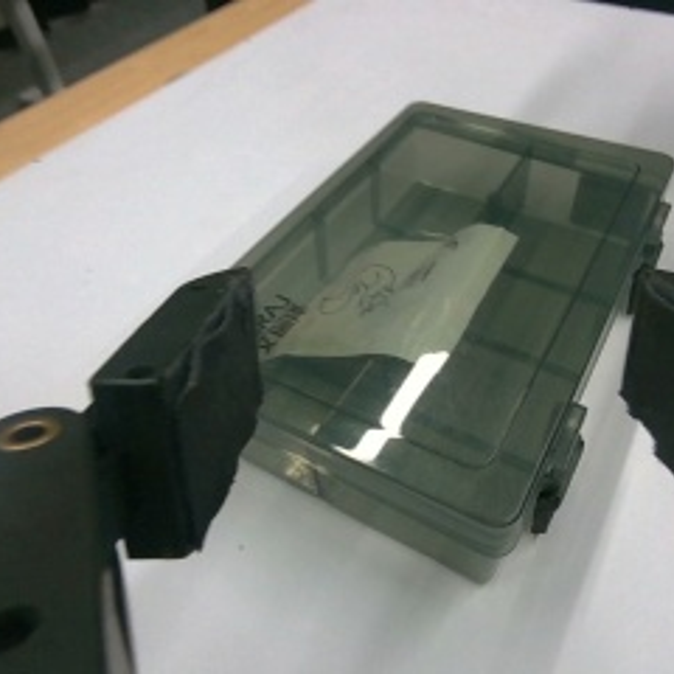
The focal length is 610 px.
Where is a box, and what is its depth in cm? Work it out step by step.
Pixel: (445, 271)
Edges: (257, 246), (584, 373)
Apparent size = sqrt((584 - 257)^2 + (373 - 246)^2) = 351 px
Real size: about 14.4 cm
Distance from the camera = focal length * real size / apparent size = 610 * 14.4 / 351 = 25.0 cm
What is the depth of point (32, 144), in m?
0.415
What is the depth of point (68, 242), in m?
0.313
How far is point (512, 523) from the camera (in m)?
0.168
